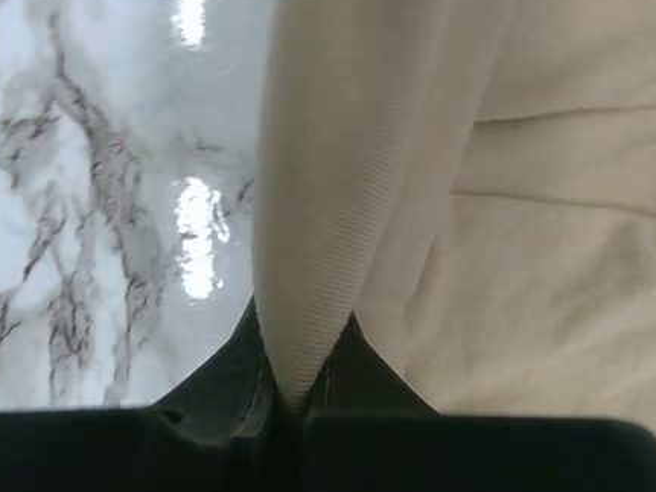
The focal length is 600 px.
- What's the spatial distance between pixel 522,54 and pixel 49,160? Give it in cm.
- 14.7 cm
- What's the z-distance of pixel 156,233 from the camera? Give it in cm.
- 19.1 cm
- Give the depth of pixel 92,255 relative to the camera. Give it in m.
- 0.193 m
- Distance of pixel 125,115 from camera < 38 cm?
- yes
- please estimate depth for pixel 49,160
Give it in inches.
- 7.4 in
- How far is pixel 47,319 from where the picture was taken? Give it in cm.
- 19.9 cm
